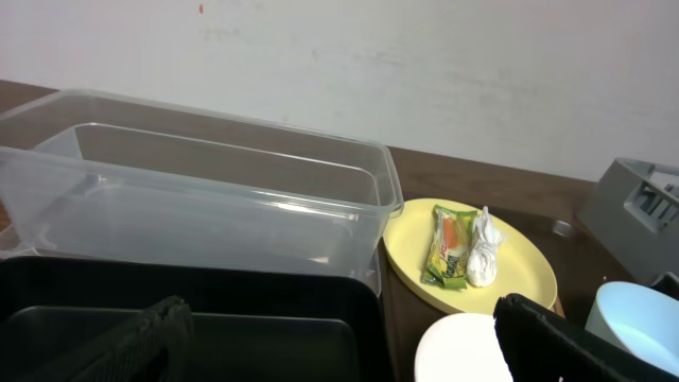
For alignment with the black tray at (x=289, y=327), would you move the gripper left or right?
Left.

can u tell if the blue bowl at (x=632, y=318) is left or right of gripper
Right.

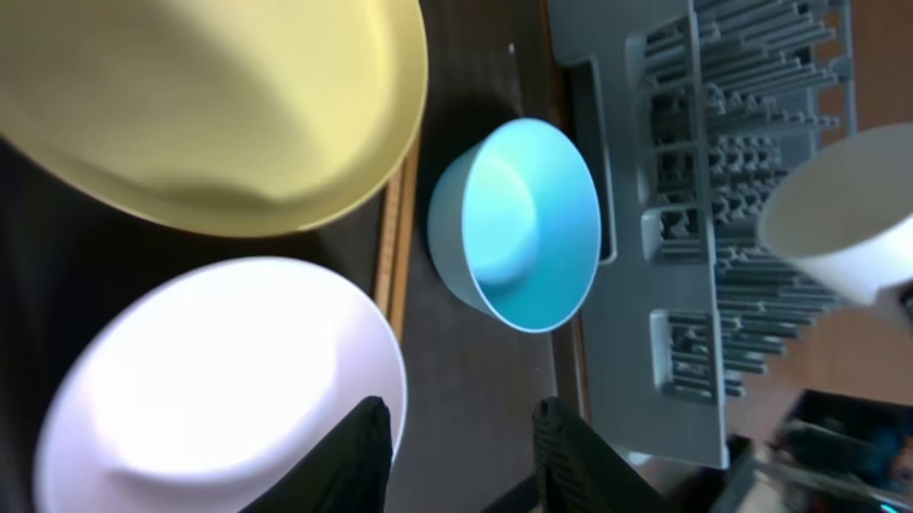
For alignment with the yellow plate at (x=220, y=113), would you move the gripper left or right?
Left.

can u tell if the blue bowl at (x=515, y=232) is left or right of gripper
Right.

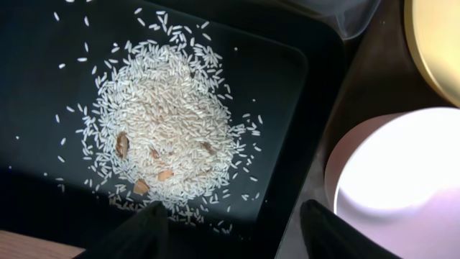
For alignment with the black tray at (x=284, y=67), would you move the gripper left or right?
Right.

can u tell if the yellow plate at (x=432, y=15) is left or right of gripper
Right.

